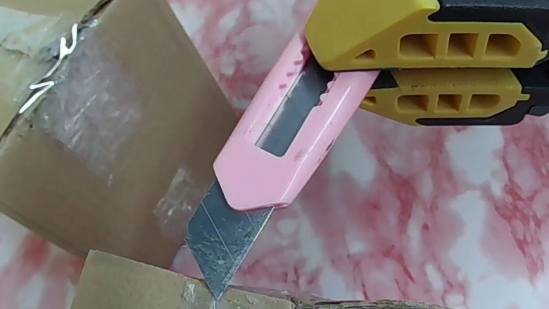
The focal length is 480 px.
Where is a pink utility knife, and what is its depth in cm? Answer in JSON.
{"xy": [304, 104], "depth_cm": 12.7}
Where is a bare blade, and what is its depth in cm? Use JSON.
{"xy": [222, 235], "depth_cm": 12.4}
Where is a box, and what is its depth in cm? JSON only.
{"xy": [57, 84], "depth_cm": 18.6}
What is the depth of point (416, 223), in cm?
27.9
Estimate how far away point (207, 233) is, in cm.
12.6
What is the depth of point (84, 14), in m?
0.19
